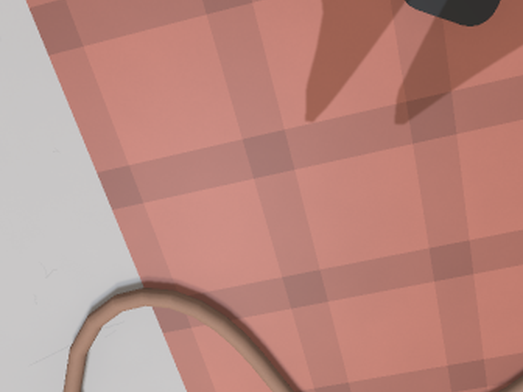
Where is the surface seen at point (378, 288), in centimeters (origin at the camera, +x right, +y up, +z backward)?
(4.1, -3.2, -21.3)

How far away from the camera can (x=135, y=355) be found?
232 mm

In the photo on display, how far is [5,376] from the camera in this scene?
0.240 meters

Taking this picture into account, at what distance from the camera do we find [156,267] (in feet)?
0.707

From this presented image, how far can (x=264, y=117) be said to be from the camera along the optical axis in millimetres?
192

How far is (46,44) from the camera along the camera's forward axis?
0.617ft

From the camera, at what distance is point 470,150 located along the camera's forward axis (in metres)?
0.192

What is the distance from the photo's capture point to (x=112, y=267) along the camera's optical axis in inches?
8.54

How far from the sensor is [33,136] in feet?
0.655

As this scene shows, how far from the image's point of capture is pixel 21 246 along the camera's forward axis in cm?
21.6
